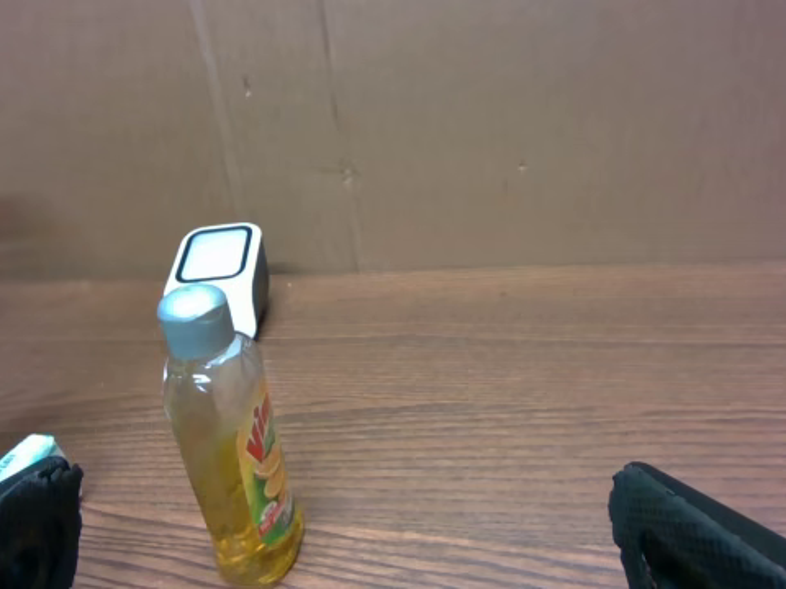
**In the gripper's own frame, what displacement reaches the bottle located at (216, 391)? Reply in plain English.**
The hand-frame displacement from the fingertips to the bottle located at (216, 391) is 6.5cm left, 7.1cm down and 12.9cm forward.

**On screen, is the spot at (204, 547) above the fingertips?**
No.

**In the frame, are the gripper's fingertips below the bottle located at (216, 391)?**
Yes.

